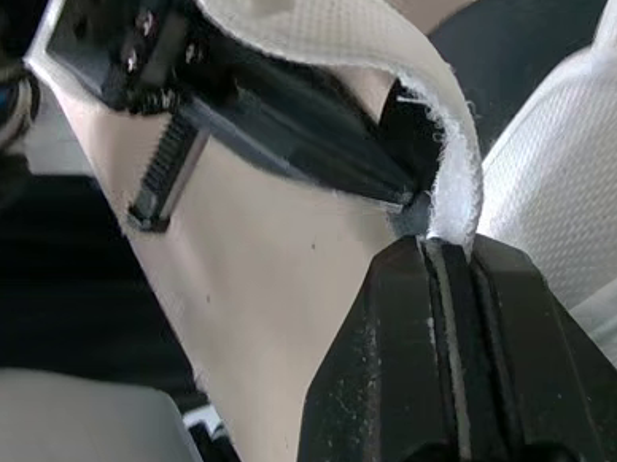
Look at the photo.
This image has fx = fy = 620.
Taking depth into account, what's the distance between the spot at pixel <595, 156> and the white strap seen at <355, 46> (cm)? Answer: ~4.9 centimetres
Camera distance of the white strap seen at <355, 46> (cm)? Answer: ~7.4 centimetres
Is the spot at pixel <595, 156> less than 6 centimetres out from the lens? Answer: no
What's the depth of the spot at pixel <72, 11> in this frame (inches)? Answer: ~6.3 inches
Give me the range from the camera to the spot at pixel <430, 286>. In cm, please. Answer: ~7.1 centimetres
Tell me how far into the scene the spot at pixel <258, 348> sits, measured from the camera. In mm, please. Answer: ~274 millimetres
